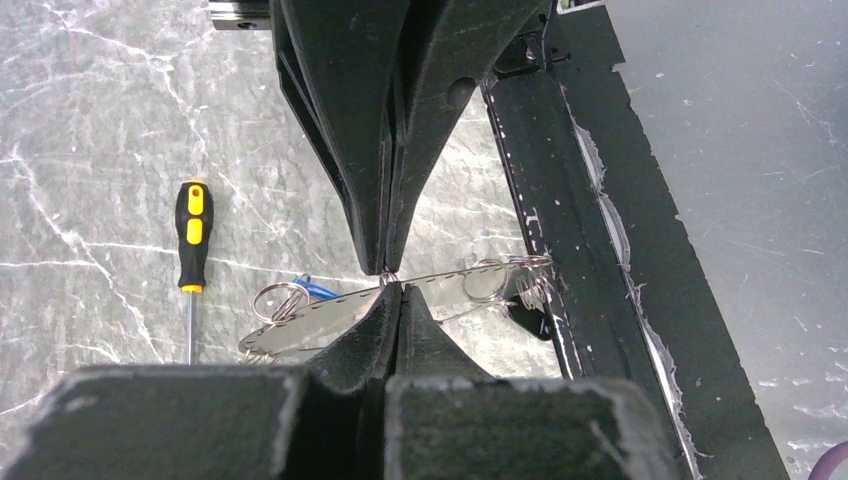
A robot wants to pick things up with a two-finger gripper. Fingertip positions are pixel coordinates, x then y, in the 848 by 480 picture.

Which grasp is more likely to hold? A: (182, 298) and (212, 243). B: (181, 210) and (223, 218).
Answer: B

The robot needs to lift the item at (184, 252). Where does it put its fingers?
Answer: [[175, 240], [221, 237]]

